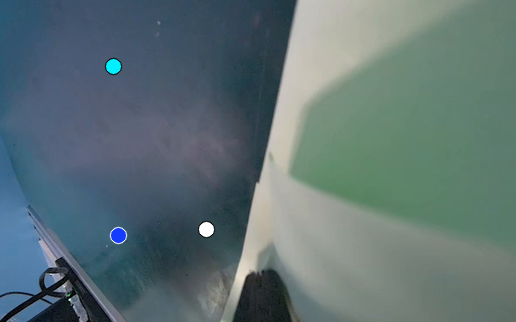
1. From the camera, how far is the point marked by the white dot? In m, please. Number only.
0.117
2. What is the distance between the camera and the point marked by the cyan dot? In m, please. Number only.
0.116
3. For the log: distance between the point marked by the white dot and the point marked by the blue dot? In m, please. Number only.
0.117
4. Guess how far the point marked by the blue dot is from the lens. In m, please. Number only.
0.204
